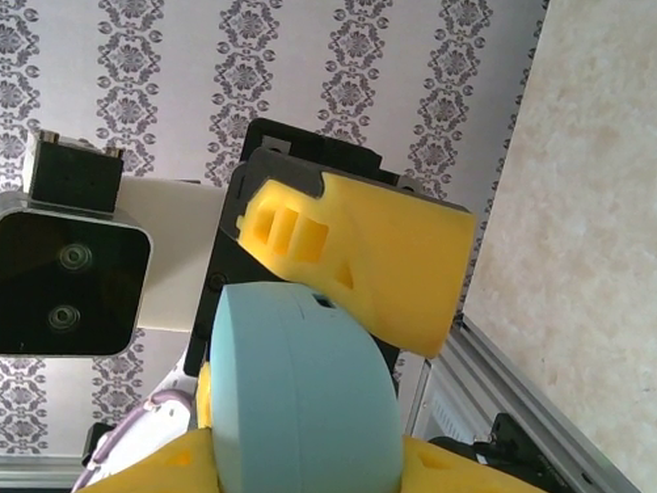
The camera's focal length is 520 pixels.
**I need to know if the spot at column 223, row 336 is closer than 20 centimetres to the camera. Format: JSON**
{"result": true}

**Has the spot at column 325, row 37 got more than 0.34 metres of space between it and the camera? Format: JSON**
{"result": true}

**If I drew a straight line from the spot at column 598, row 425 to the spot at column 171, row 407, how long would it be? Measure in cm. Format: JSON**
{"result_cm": 38.2}

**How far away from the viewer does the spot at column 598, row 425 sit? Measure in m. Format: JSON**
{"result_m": 0.471}

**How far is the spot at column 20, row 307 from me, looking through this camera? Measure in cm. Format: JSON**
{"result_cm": 13.3}

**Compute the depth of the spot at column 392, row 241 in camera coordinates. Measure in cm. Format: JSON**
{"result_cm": 9.6}

